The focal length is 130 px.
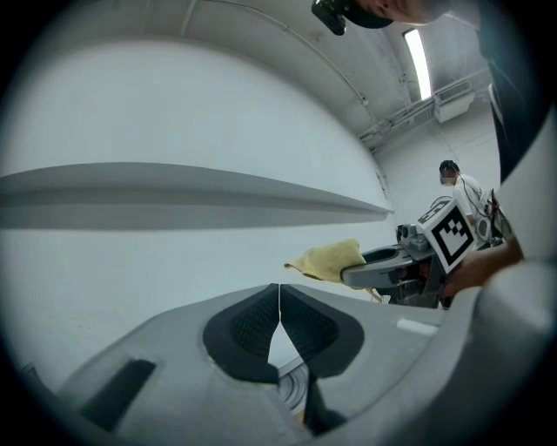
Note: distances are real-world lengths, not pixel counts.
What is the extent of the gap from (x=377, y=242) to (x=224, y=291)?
1921 mm

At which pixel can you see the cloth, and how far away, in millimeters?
(332, 260), 193 millimeters

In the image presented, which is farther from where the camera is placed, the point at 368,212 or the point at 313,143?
the point at 368,212

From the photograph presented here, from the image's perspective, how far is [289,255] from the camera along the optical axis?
649 millimetres

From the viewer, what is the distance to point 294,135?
2.297ft

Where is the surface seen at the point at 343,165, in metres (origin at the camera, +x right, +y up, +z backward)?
(0.570, 0.483, -1.039)

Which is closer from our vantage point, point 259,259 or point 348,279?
point 348,279

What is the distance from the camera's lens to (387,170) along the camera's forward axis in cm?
260.0

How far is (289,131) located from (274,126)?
11.4 centimetres

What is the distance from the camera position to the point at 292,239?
0.69m

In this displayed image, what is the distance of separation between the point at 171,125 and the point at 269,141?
1.302 feet

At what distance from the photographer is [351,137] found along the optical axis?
1.80 m

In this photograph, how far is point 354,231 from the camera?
1169 millimetres

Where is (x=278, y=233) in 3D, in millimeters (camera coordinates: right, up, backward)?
(2, -69, -647)

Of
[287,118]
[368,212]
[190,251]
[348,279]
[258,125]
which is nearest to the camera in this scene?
[348,279]

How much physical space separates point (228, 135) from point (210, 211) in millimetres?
299

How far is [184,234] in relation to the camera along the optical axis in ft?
1.33

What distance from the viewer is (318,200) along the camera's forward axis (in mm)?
862

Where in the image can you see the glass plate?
[294, 382]
